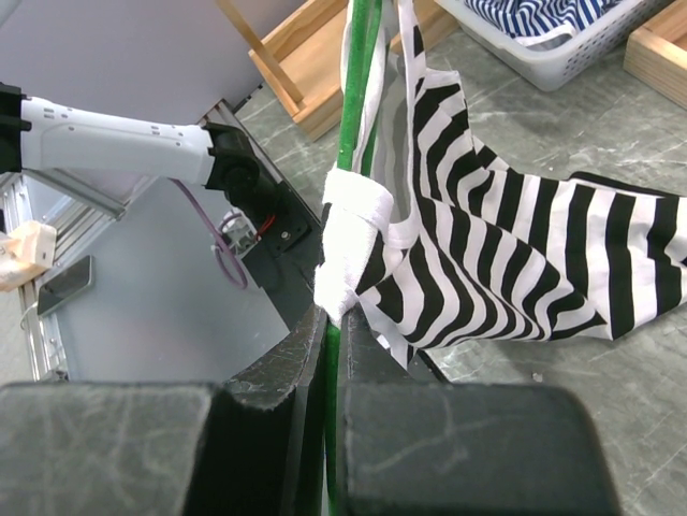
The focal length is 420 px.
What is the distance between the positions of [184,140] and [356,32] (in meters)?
0.419

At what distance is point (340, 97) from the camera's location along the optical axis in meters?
0.643

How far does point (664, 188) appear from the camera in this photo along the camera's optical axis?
441 mm

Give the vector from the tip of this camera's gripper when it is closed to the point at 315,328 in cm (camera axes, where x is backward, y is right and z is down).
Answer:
(3.8, -0.4, 0.1)

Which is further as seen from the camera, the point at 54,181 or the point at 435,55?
the point at 54,181

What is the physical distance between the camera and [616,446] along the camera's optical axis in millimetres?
379

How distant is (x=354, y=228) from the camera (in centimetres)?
13.3

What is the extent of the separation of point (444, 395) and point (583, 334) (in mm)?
438

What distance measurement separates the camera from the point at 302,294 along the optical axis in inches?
22.74

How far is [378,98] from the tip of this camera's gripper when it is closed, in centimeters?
7.6

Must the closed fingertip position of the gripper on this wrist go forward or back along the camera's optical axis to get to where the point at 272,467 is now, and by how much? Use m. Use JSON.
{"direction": "back", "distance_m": 0.095}

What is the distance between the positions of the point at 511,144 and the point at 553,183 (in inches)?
4.07

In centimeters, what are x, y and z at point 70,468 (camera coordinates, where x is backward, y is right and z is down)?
(-3.0, -2.0, 1.5)

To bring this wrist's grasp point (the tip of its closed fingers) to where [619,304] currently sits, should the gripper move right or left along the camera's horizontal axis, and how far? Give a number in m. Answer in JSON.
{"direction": "right", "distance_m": 0.265}

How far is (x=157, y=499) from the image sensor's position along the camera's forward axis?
2.9 cm

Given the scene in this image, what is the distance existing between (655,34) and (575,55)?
3.15 inches

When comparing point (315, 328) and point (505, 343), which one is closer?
point (315, 328)

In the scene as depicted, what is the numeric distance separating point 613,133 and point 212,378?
0.599m

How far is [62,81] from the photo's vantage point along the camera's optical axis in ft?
2.185

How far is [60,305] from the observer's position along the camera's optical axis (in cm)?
79.6

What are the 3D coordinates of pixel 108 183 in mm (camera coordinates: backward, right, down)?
(-797, -462, -138)

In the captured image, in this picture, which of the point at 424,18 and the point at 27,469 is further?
the point at 424,18

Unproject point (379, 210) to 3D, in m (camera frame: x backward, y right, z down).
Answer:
(-0.137, 0.009, -0.015)

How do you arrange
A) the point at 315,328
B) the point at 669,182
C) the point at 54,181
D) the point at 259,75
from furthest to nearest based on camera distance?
the point at 259,75 → the point at 54,181 → the point at 669,182 → the point at 315,328

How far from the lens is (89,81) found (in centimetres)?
68.6

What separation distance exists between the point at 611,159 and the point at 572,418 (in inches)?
21.15

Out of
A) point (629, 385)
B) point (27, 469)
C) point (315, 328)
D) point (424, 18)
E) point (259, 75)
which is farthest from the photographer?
point (259, 75)
